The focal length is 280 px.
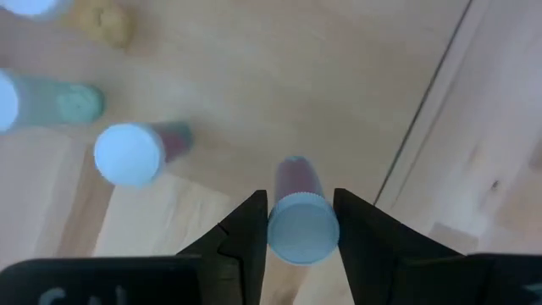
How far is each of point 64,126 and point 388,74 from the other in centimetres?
20.2

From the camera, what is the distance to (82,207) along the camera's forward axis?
21.9cm

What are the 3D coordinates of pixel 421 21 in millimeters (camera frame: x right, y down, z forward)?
(90, -82, 166)

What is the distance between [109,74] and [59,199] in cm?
12.4

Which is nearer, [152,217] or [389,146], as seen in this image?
[389,146]

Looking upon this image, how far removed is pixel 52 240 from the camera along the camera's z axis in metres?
0.222

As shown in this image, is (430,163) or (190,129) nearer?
(190,129)

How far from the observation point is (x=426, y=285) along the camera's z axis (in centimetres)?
4.9

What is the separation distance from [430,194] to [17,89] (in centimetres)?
27.2

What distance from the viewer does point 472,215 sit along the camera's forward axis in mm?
238

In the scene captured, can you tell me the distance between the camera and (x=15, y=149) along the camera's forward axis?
209 millimetres

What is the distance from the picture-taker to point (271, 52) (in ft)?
0.541

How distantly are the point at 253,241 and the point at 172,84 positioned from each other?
0.415 feet

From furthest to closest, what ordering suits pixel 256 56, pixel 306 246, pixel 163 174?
1. pixel 163 174
2. pixel 256 56
3. pixel 306 246

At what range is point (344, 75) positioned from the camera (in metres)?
0.169

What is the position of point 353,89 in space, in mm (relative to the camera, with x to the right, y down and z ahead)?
(50, -41, 171)

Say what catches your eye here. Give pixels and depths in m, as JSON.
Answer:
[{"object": "red vial", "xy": [298, 211], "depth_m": 0.091}]

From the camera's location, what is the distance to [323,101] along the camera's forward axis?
171 millimetres
